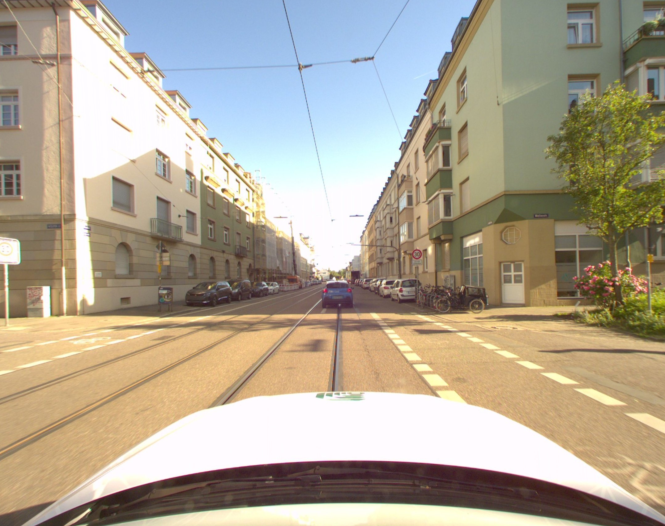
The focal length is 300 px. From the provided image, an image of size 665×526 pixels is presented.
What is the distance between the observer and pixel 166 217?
22198mm

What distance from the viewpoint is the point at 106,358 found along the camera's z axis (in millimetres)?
6158

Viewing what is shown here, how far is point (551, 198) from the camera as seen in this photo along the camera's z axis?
44.9ft

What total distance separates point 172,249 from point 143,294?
453cm

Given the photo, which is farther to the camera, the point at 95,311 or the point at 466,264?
the point at 466,264

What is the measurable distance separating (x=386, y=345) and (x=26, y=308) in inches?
682

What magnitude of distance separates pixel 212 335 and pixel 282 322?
279 centimetres

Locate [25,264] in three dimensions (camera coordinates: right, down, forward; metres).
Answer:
(-14.23, 0.07, 14.16)

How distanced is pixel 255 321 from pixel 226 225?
24.5m

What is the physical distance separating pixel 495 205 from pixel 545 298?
15.9 feet

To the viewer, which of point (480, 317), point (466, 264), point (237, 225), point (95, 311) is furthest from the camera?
point (237, 225)

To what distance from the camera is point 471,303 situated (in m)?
12.4

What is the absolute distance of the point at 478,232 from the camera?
16.9m

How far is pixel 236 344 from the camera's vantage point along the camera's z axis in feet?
23.2

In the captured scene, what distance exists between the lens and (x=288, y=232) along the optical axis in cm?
6138

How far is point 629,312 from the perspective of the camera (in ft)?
30.3

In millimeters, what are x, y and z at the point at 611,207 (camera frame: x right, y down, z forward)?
(9223, -1785, 9864)

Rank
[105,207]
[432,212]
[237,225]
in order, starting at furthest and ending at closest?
[237,225] → [432,212] → [105,207]

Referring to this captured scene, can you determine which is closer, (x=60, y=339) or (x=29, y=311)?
(x=60, y=339)

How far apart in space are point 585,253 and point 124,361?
19.1m

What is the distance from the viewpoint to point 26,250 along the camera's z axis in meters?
14.2

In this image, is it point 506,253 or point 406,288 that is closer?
point 506,253

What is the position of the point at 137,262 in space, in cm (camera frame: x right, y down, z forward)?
(-1188, -1, 1853)
